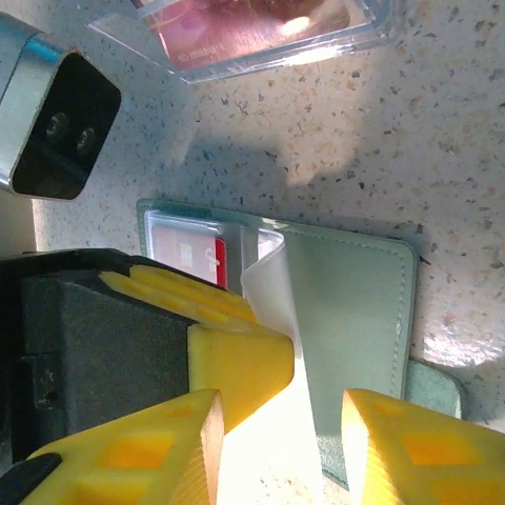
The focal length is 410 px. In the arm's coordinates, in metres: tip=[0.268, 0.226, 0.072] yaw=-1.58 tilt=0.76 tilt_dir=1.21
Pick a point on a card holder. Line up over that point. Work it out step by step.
Card holder: at (359, 317)
Going straight down, the gripper lands at: (405, 328)
Error right in the image ≈ -0.017 m
Error up in the image ≈ 0.000 m
Image right, in the arm's axes = (cos(yaw), sin(yaw)) = (cos(-1.58), sin(-1.58)) = (-0.009, -1.000)
Image up, in the arm's axes = (-sin(yaw), cos(yaw)) = (1.000, -0.009)
Move = error right × image right + error up × image up = -0.017 × (-0.009, -1.000) + 0.000 × (1.000, -0.009) = (0.000, 0.017) m
Target = tip + move = (0.268, 0.226) + (0.000, 0.017) = (0.268, 0.243) m
Distance to move = √(0.000² + 0.017²) = 0.017 m
Lined up before moving (within 0.02 m)? 0.017 < 0.02, so yes
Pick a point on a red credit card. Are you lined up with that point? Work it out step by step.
Red credit card: at (202, 258)
Going straight down, the gripper lands at: (405, 328)
Error right in the image ≈ -0.092 m
Error up in the image ≈ 0.013 m
Image right, in the arm's axes = (cos(yaw), sin(yaw)) = (cos(-1.58), sin(-1.58)) = (-0.009, -1.000)
Image up, in the arm's axes = (-sin(yaw), cos(yaw)) = (1.000, -0.009)
Move = error right × image right + error up × image up = -0.092 × (-0.009, -1.000) + 0.013 × (1.000, -0.009) = (0.014, 0.092) m
Target = tip + move = (0.268, 0.226) + (0.014, 0.092) = (0.282, 0.318) m
Distance to move = √(0.014² + 0.092²) = 0.093 m
Lined up (within 0.02 m)? 0.093 ≥ 0.02, so no
